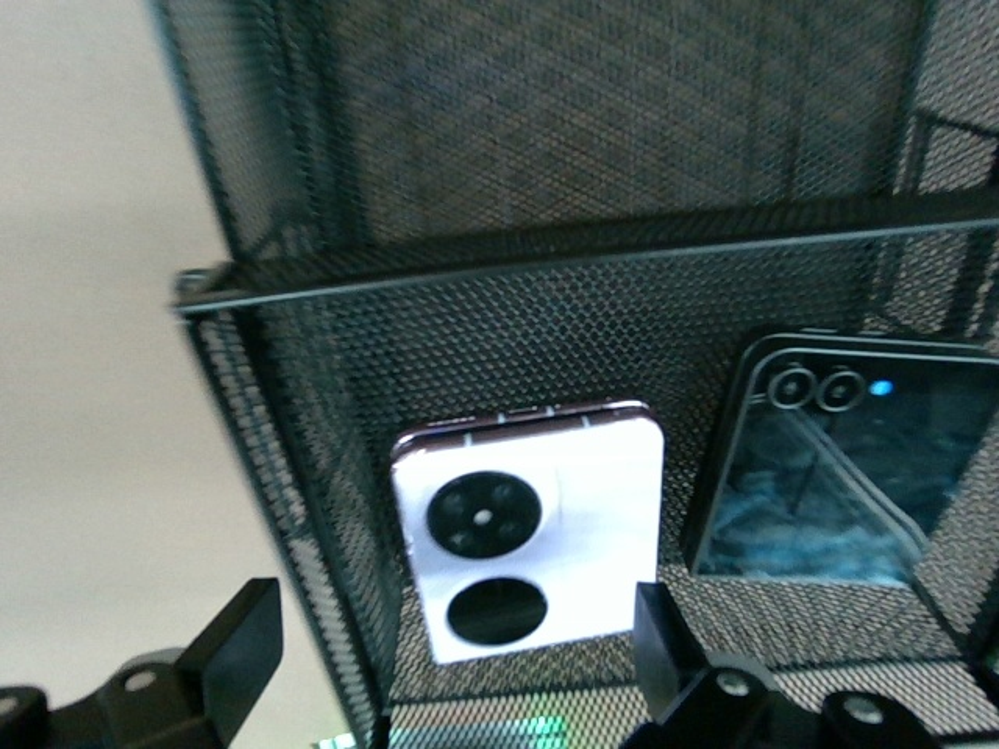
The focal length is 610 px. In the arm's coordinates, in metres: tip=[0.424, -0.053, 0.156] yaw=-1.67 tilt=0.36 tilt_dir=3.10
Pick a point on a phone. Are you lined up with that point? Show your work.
Phone: at (528, 506)
Where the gripper would land: (464, 558)
Offset right in the picture ≈ 0.018 m
Offset up in the picture ≈ 0.017 m
Picture right, in the arm's axes = (cos(yaw), sin(yaw)) = (cos(-1.67), sin(-1.67)) = (-0.099, -0.995)
Picture up, in the arm's axes = (-sin(yaw), cos(yaw)) = (0.995, -0.099)
Move = offset right × picture right + offset up × picture up = 0.018 × (-0.099, -0.995) + 0.017 × (0.995, -0.099) = (0.015, -0.020) m
Target = tip + move = (0.424, -0.053) + (0.015, -0.020) = (0.439, -0.073) m
Distance to move = √(0.015² + (-0.020)²) = 0.025 m
Lined up (within 0.02 m)? 0.025 ≥ 0.02, so no
